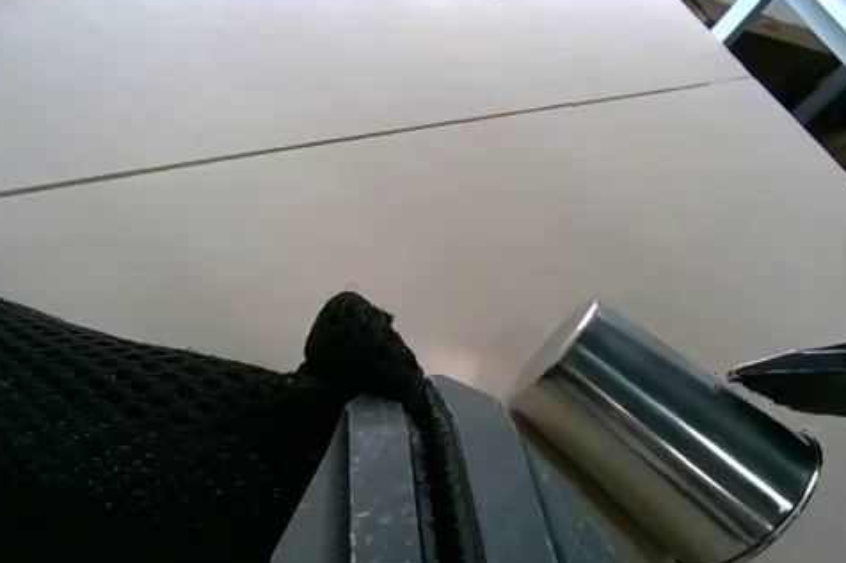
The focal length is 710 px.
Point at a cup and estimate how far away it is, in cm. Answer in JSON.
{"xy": [663, 437], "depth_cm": 21.9}
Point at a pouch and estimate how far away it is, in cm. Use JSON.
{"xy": [6, 473], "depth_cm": 12.0}
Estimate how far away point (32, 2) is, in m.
0.247
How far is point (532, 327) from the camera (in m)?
0.275
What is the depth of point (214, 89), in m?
0.266
